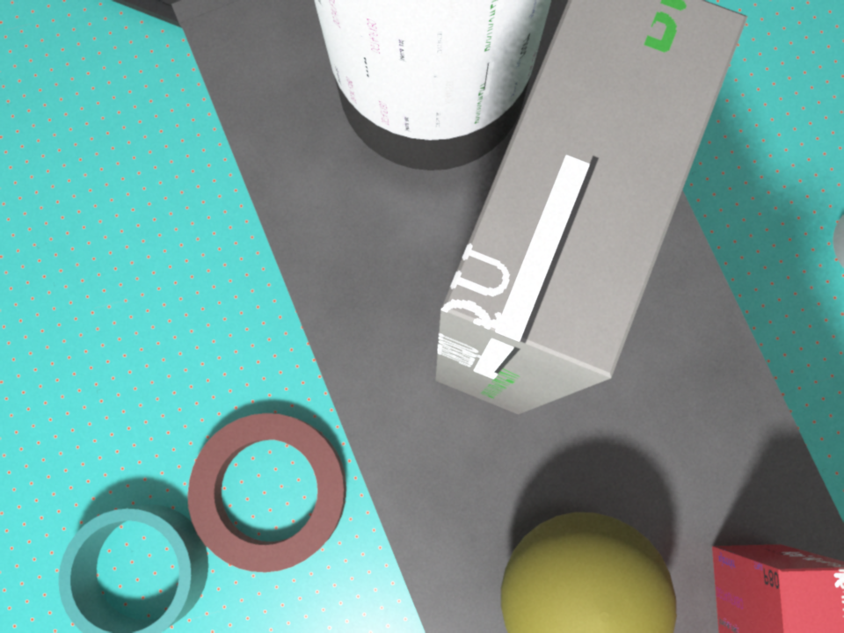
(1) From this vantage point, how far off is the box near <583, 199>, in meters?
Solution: roughly 0.19m
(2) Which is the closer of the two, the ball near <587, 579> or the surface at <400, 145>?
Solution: the ball near <587, 579>
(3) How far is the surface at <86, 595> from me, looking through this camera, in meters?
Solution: roughly 0.61m
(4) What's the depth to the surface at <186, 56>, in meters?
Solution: roughly 0.70m
